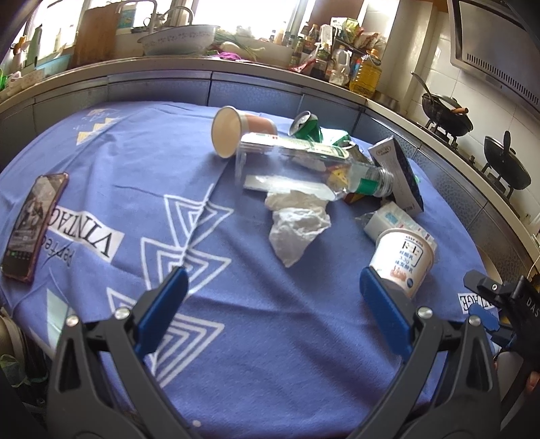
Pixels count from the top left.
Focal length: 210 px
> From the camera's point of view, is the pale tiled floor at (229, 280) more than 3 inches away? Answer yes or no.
No pale tiled floor visible.
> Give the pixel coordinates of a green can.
(305, 127)
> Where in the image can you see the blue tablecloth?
(236, 321)
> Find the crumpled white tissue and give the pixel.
(297, 226)
